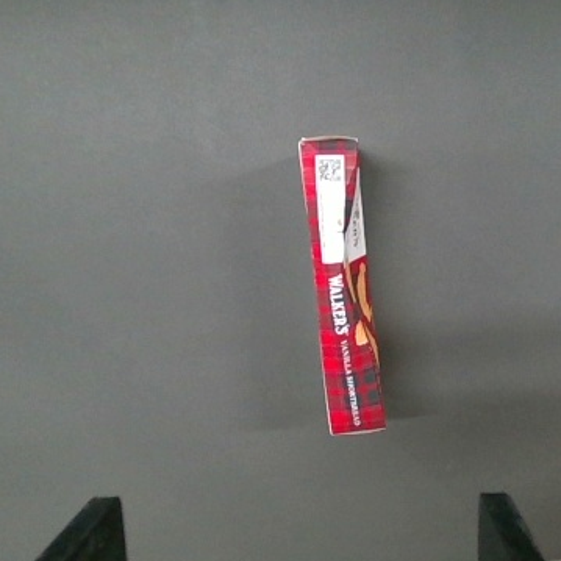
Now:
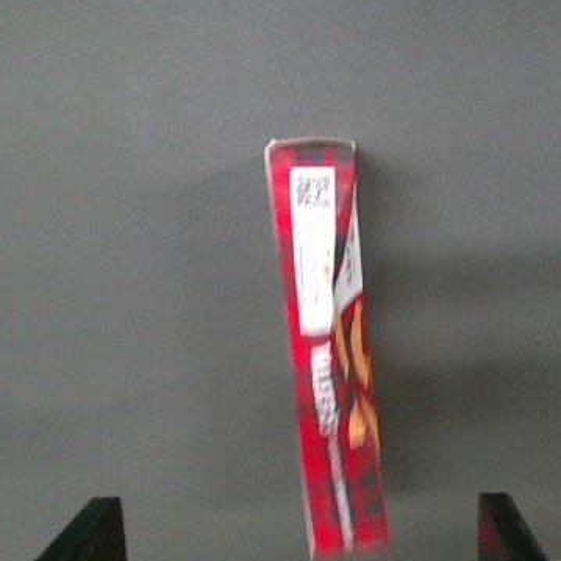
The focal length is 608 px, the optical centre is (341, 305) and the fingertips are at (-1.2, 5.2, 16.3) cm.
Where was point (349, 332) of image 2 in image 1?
[356, 279]
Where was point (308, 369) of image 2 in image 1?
[327, 290]
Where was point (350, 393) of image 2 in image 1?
[357, 313]
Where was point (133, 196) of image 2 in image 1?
[198, 187]
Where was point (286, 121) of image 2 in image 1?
[310, 131]
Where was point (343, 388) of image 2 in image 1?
[351, 307]
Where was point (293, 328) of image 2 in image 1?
[317, 264]
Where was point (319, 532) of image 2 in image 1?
[335, 413]
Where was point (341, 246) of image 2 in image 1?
[349, 207]
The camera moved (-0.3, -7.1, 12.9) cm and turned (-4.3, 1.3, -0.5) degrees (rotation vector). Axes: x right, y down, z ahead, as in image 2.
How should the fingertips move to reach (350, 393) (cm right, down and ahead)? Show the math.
In image 1: (357, 313)
Lens distortion: small
Without the rotation = (357, 313) rotated by (4.3, -1.3, 0.5) degrees = (343, 267)
Disparity in y = 267 - 393 = -126 px
Pixels from centre = 267 - 305 = -38 px
Depth = (focal length * move down - pixels from centre * move ahead) / disparity = (608 * (-7.1) - (-38) * 12.9) / (-126) = (-4316.8 - (-490.2)) / (-126) = -3826.6 / (-126) = 30.4 cm
Right of the camera = (x - centre x) * depth / focal length = (350 - 341) * 30.4 / 608 = 0.4 cm
Down from the camera = (y - centre y) * depth / focal length = (393 - 305) * 30.4 / 608 = 4.4 cm
Offset = (right, down, depth) - fingertips = (0.4, 4.4, 30.4) - (-1.2, 5.2, 16.3) = (1.6, -0.8, 14.1) cm
Between the fingers? no
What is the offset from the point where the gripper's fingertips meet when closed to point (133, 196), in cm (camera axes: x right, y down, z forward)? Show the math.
In image 1: (198, 187)
Lens distortion: small
Without the rotation = (198, 187) rotated by (4.3, -1.3, 0.5) degrees = (182, 137)
Disparity in y = 137 - 196 = -59 px
Pixels from centre = 137 - 305 = -168 px
Depth = (focal length * move down - pixels from centre * move ahead) / disparity = (608 * (-7.1) - (-168) * 12.9) / (-59) = (-4316.8 - (-2167.2)) / (-59) = -2149.6 / (-59) = 36.4 cm
Right of the camera = (x - centre x) * depth / focal length = (133 - 341) * 36.4 / 608 = -12.5 cm
Down from the camera = (y - centre y) * depth / focal length = (196 - 305) * 36.4 / 608 = -6.5 cm
Offset = (right, down, depth) - fingertips = (-12.5, -6.5, 36.4) - (-1.2, 5.2, 16.3) = (-11.3, -11.7, 20.1) cm
Between the fingers? no
